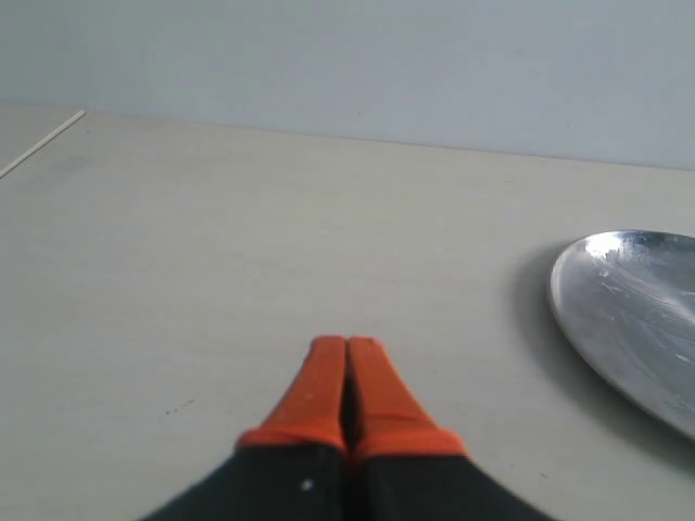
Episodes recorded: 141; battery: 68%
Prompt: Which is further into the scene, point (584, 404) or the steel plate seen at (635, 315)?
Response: the steel plate seen at (635, 315)

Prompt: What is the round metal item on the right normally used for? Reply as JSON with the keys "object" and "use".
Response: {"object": "metal plate", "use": "holding or serving food"}

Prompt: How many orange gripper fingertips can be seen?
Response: Two.

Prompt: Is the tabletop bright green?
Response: No, it's pale beige.

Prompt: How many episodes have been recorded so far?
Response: So far, 141 episodes have been recorded.

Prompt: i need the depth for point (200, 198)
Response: 51.7 centimetres

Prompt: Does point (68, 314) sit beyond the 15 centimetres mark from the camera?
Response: yes

